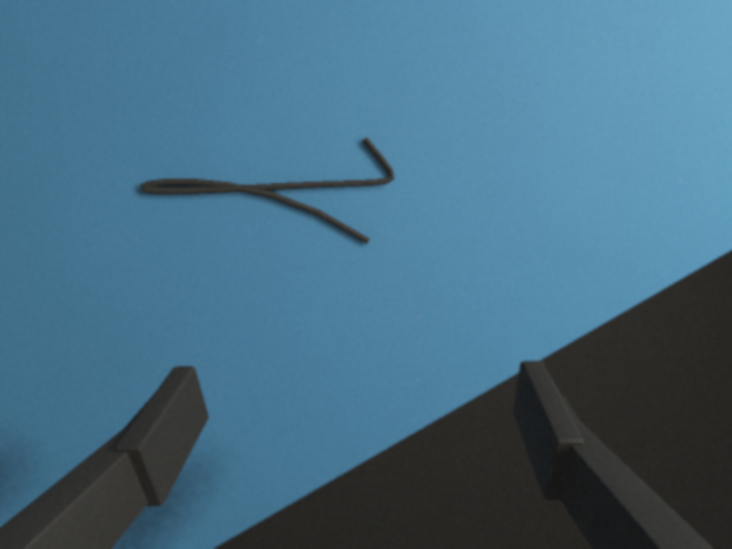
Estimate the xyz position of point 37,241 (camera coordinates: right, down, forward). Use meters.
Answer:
(-0.138, -0.014, 0.186)

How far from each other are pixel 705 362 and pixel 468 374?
4.604 ft

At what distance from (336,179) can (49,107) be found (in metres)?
0.120

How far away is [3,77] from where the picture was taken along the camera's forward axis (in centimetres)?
17.7

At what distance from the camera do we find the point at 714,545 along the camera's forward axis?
1.302 meters

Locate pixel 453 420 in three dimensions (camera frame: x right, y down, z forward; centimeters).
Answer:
(23.3, 38.1, 107.3)

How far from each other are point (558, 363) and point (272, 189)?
1.118 meters

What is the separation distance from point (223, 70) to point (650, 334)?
1.344 meters

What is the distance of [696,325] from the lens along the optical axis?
1184 millimetres

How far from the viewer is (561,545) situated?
1185mm

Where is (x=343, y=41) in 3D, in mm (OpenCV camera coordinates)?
(-10, -110, 198)

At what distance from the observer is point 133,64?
0.605 feet

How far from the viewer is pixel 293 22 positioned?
193mm

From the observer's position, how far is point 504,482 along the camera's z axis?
1124mm

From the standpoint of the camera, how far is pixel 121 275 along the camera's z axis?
0.193 m

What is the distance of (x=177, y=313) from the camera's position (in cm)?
19.9

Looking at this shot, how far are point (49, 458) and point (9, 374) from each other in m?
0.042
